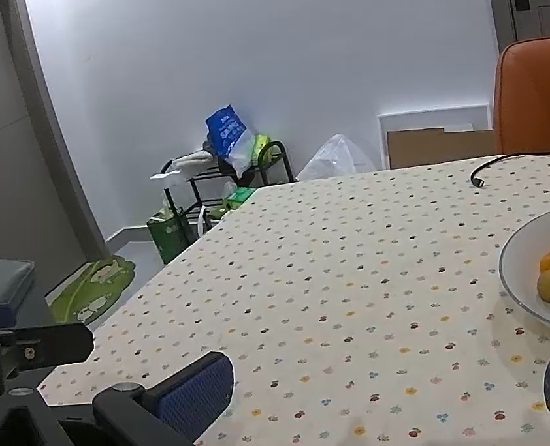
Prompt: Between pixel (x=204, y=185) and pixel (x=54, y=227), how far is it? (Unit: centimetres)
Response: About 109.0 centimetres

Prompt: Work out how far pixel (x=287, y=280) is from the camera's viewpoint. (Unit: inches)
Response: About 21.1 inches

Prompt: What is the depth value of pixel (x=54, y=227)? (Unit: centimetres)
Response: About 286.4 centimetres

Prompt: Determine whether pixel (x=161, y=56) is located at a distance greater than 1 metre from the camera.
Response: Yes

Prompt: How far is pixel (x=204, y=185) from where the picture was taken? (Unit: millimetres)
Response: About 2566 millimetres

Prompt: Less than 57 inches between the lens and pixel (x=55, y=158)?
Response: No

